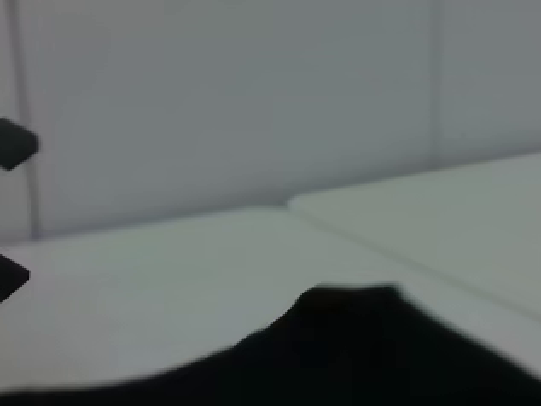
(1) Need depth of the point at x=454, y=292 from the camera. No need to be exact.
Solution: ~66 centimeters
(2) Measure the straight-line distance from the point at x=523, y=301 to the point at x=86, y=336. No need to be exact.
Solution: ~27 centimeters
(3) What's the range from the camera to the point at x=86, y=336? No need to be exact.
Solution: ~60 centimeters
(4) Depth reading at the point at x=396, y=9? No need to be exact.
Solution: ~91 centimeters
(5) From the camera, how far is the point at x=405, y=200? No need to be exact.
Solution: ~87 centimeters
(6) Distance from camera: which is greater, the point at x=494, y=190 or the point at x=523, y=301?
Solution: the point at x=494, y=190
(7) How far does the camera sit from the point at x=301, y=96? No need to be exact.
Solution: ~89 centimeters
(8) distance from the point at x=405, y=200 to the point at x=301, y=96? No need to be exact.
Solution: ~13 centimeters
